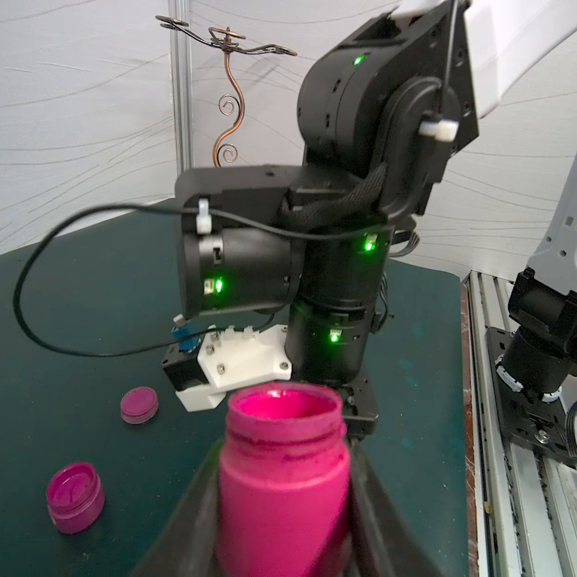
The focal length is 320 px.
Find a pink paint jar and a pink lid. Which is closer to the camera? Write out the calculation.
Pink paint jar: pixel (283, 459), depth ≈ 7.2 cm
Pink lid: pixel (139, 401), depth ≈ 31.5 cm
Comparison: 7.2 < 31.5
Closer to the camera: pink paint jar
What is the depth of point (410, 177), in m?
0.146
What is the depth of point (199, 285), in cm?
15.1
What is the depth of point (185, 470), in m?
0.276
